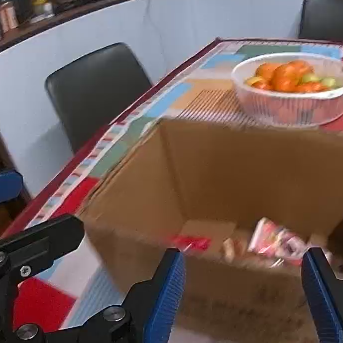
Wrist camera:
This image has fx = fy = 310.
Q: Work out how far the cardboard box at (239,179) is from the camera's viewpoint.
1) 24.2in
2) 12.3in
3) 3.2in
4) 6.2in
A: 2
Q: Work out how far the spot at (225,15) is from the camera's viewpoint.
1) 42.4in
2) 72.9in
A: 2
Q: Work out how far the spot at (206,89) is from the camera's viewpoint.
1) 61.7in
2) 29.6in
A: 2
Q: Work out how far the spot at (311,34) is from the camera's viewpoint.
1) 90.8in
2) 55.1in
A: 2
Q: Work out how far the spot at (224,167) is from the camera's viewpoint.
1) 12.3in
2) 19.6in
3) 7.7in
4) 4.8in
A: 1
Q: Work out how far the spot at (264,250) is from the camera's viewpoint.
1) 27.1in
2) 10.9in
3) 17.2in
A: 2
